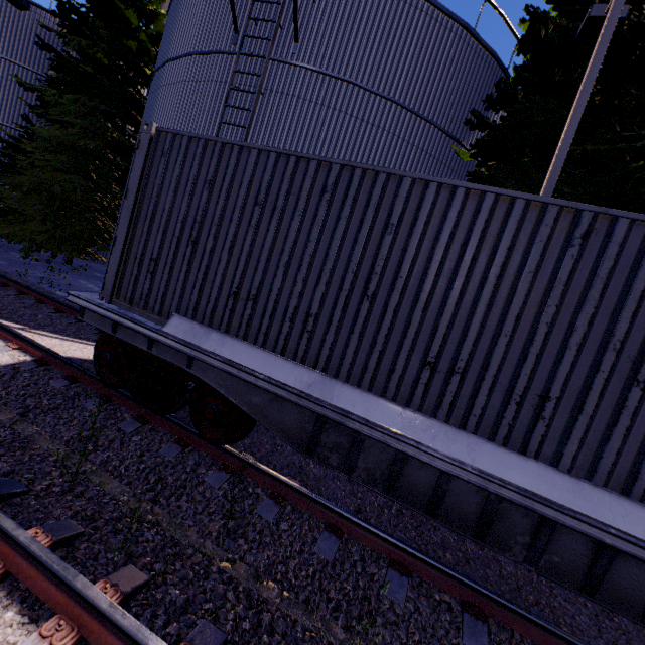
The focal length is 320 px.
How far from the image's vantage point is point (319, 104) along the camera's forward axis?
32.2 feet

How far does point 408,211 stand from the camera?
137 inches

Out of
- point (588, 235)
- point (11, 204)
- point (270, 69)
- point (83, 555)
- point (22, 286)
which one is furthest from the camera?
point (11, 204)

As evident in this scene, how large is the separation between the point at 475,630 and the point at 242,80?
1326cm

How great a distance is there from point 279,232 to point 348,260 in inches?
37.7

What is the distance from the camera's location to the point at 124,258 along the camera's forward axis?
186 inches

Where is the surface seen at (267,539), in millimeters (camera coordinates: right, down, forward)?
(-585, 2315, 3438)

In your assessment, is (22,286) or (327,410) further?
(22,286)

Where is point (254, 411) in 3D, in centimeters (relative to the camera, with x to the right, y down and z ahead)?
(-83, 109, 394)

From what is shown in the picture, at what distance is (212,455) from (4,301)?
7503 mm

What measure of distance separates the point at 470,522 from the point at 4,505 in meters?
4.29

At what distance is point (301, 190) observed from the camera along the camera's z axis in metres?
3.84

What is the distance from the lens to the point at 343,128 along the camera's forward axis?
9.91 metres

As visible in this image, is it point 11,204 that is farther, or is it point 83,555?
point 11,204

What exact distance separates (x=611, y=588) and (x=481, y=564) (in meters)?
1.49

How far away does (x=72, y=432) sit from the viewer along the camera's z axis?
4148 mm

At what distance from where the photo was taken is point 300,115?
9.86 meters

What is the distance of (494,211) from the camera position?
3.21 metres

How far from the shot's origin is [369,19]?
9.57 m

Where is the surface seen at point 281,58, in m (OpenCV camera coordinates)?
(-1.24, -8.00, 9.79)

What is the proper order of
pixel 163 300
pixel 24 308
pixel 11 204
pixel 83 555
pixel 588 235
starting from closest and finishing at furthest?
pixel 83 555 → pixel 588 235 → pixel 163 300 → pixel 24 308 → pixel 11 204

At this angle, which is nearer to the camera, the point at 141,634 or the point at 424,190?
the point at 141,634

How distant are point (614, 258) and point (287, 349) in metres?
3.32
